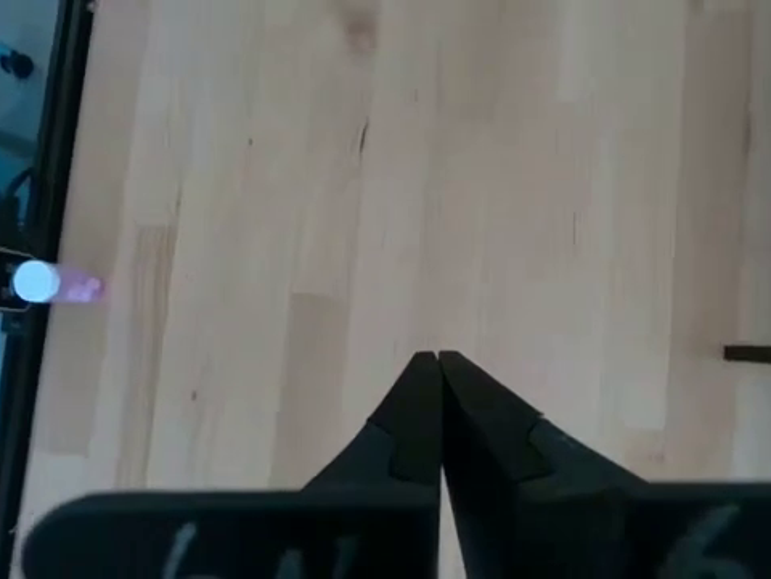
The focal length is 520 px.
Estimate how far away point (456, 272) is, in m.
0.39
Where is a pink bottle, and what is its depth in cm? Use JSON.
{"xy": [45, 282], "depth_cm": 34.3}
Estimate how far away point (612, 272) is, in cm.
38.3
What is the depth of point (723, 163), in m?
0.39
